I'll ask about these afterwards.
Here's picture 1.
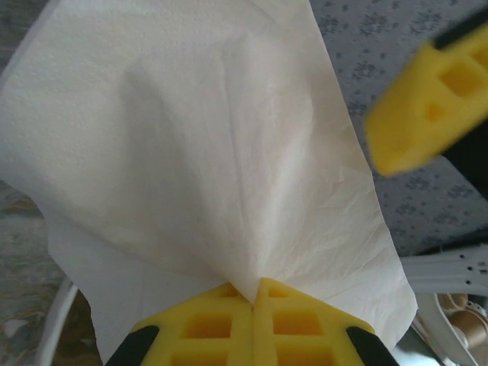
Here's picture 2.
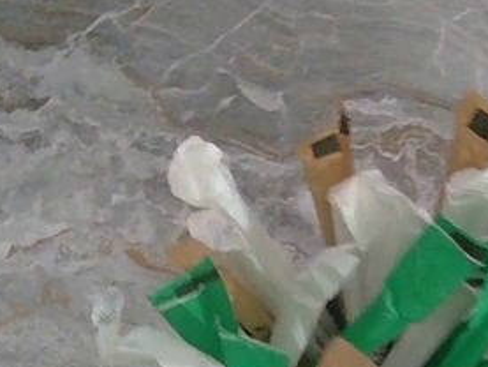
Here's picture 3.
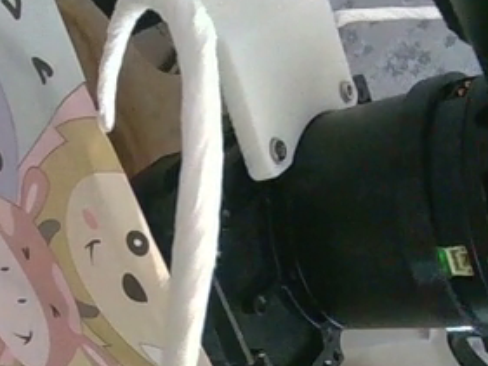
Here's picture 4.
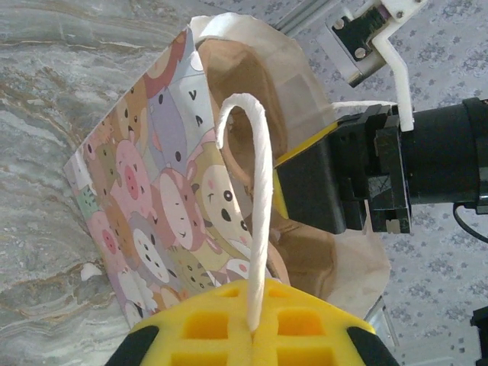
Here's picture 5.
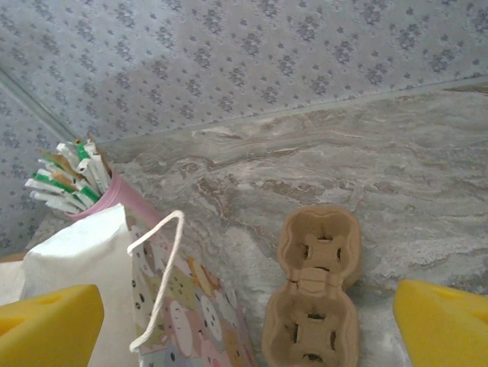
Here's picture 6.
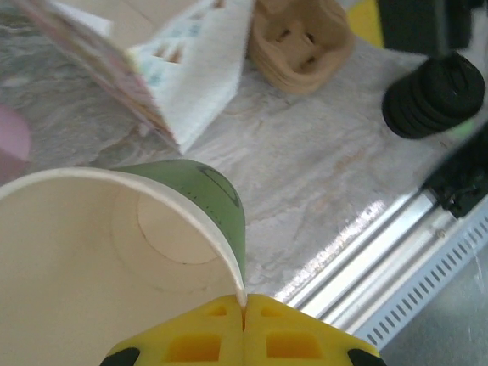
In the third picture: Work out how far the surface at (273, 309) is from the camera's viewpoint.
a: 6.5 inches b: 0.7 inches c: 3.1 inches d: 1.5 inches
a
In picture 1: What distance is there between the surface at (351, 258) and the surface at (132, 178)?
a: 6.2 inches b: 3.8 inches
b
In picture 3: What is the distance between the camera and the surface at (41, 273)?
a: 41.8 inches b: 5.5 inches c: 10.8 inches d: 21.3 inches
b
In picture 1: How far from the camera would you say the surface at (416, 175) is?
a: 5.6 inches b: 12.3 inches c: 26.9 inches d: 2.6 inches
c
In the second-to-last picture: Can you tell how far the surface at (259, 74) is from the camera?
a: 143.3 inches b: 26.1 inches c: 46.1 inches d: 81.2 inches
b
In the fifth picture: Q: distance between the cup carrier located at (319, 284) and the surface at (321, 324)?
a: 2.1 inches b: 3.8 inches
a
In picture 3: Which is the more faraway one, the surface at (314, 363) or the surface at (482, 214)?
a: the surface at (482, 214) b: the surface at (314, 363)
b
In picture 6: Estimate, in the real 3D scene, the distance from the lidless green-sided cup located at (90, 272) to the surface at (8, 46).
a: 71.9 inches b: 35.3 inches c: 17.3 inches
c
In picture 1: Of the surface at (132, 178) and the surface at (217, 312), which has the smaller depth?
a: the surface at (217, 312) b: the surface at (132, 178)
a
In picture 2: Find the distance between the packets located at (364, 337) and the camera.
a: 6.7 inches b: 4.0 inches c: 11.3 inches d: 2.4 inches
a
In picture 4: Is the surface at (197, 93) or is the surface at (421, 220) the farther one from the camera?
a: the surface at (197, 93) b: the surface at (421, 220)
b
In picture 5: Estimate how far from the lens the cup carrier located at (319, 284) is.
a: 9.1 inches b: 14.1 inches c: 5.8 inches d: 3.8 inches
b
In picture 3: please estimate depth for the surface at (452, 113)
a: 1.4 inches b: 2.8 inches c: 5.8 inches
c
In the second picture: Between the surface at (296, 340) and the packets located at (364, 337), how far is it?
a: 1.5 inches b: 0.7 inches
b
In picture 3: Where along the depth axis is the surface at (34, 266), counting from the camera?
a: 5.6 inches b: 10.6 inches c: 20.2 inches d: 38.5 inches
a
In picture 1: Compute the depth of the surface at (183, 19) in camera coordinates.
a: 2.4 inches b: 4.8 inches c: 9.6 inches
b
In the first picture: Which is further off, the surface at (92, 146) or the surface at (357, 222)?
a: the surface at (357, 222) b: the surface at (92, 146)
a
